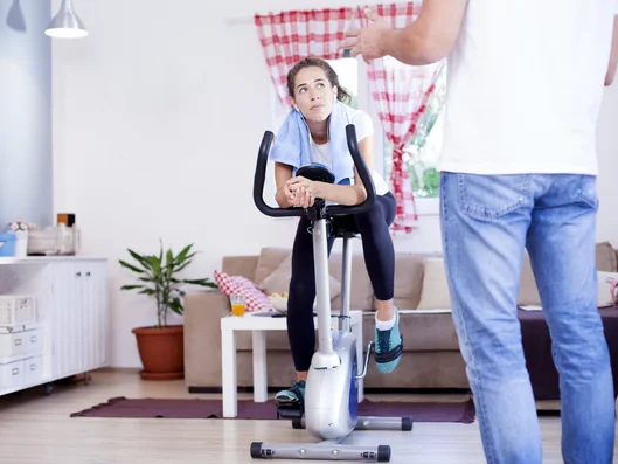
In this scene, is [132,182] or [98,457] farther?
[132,182]

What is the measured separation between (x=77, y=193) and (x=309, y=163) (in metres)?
3.39

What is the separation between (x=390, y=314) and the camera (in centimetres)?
288

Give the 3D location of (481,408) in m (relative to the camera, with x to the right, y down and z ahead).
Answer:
(0.32, 0.33, 1.60)

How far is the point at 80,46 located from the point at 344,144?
11.5 feet

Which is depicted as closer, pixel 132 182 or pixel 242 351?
pixel 242 351

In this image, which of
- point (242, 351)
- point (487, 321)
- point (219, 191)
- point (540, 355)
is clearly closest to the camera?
point (487, 321)

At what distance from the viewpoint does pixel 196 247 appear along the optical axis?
5.59m

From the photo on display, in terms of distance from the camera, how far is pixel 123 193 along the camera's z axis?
18.7 feet

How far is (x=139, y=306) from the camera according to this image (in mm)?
5659

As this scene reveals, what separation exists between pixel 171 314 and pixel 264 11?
207cm

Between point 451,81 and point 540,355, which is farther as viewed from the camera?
point 540,355

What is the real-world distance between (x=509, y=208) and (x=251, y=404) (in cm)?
280

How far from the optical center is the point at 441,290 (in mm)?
4699

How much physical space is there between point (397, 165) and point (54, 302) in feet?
7.21

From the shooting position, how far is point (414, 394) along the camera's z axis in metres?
4.50

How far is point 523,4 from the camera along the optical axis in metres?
1.58

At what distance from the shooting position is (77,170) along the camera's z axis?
5.77 meters

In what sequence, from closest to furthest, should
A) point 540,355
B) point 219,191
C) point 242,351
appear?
point 540,355 → point 242,351 → point 219,191

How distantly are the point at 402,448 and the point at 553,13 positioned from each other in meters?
1.96

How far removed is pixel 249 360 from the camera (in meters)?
4.57

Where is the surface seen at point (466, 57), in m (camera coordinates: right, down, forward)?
(0.30, -0.33, 1.62)

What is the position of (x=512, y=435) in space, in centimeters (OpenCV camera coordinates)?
(37, 37, 156)
